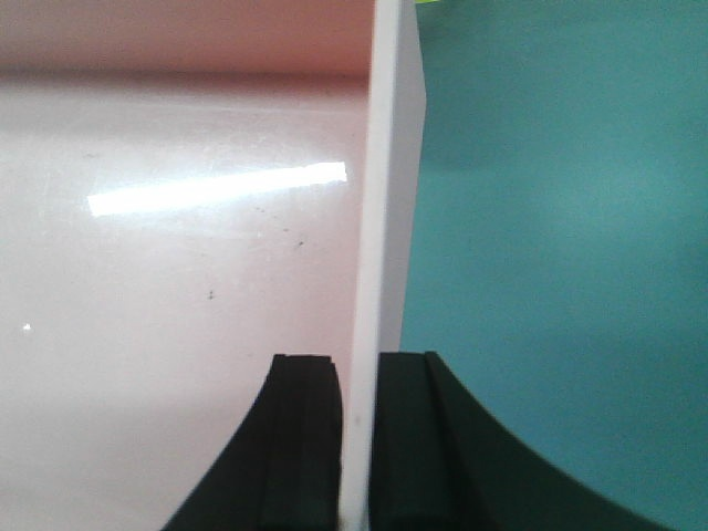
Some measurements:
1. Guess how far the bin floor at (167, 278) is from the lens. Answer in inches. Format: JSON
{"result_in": 7.9}
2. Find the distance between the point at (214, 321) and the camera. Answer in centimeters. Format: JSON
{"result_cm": 19.8}
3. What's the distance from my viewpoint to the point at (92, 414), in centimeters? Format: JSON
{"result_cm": 20.1}
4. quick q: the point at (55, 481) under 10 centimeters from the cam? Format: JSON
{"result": false}
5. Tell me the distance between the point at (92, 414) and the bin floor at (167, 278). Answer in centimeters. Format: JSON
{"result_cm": 5.6}
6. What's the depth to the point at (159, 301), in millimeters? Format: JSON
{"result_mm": 201}
